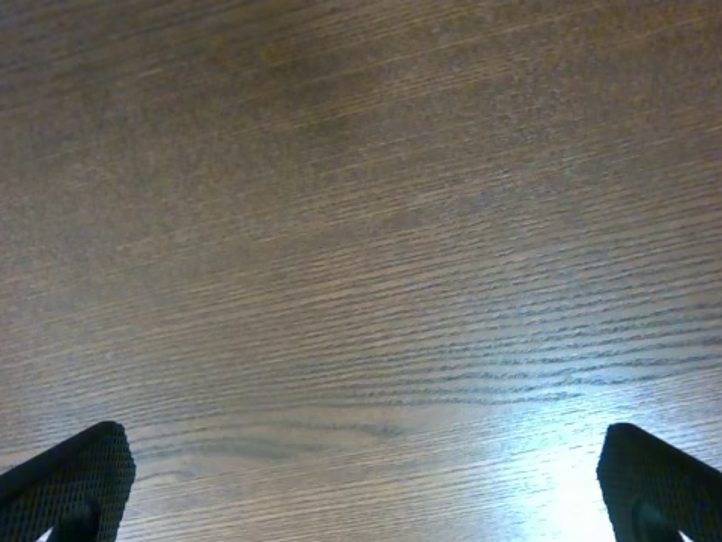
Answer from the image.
1. Checking: how far is the surface at <2, 327> from my camera right now? Measure in inches. Write numbers in words.
eight inches
2. Need depth of the surface at <306, 408> from the camera. Measure in inches. Write numbers in words.
eight inches
3. Guess how far the surface at <719, 26> is from the lens. Measure in inches. Write numbers in words.
seven inches
4. Tell me if the surface at <81, 353> is nearer to the camera than 5 inches. (Y/N)
N
5. How far apart are the surface at <74, 348> and the surface at <609, 295> in real space, point to point? Measure in inches. Write numbers in words.
nine inches
